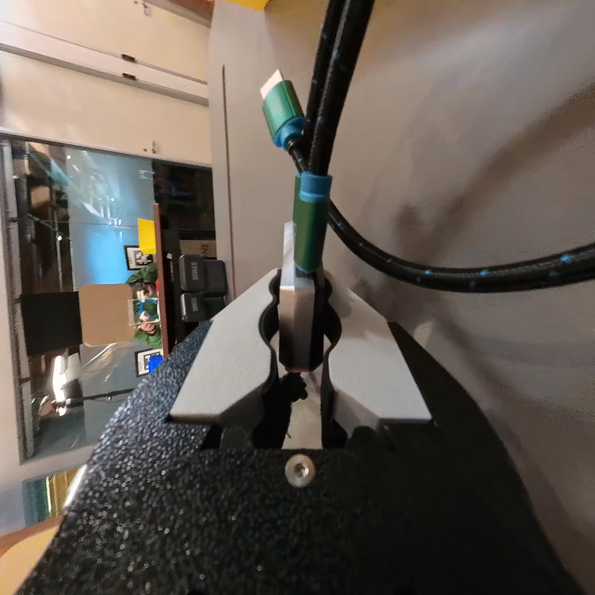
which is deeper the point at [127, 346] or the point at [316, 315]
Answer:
The point at [127, 346].
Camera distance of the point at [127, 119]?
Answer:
3341 millimetres.
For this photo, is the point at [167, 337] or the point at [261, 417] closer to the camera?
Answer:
The point at [261, 417].
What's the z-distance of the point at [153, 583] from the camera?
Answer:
37 millimetres.
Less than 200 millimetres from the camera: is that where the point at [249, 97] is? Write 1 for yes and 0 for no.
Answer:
0
